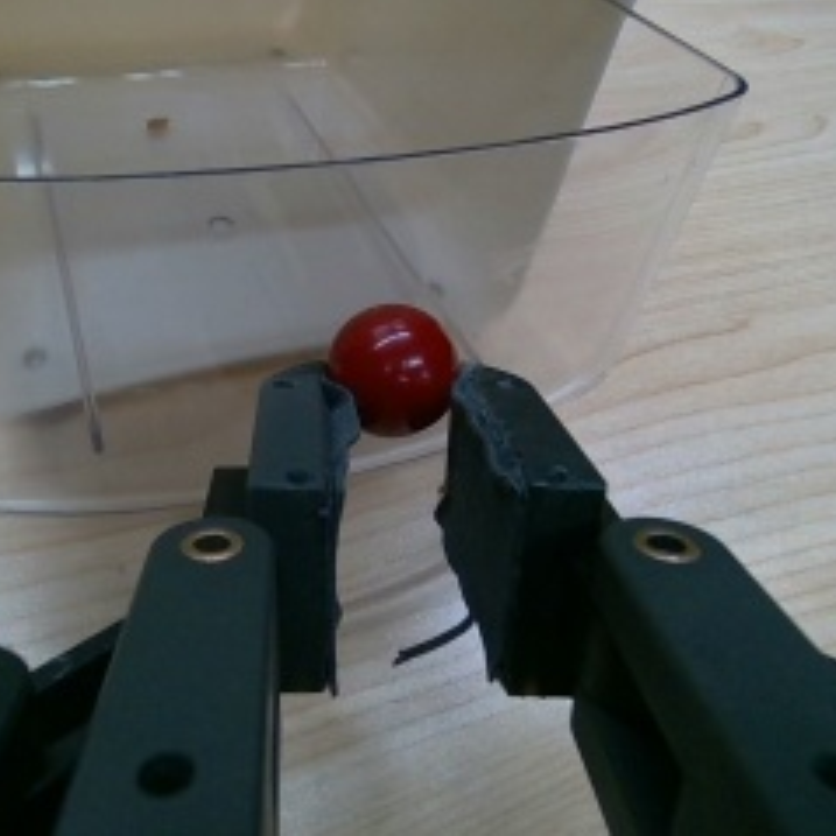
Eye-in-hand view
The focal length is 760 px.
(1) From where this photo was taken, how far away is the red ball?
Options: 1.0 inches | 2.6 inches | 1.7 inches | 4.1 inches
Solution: 4.1 inches
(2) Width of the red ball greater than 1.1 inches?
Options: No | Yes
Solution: No
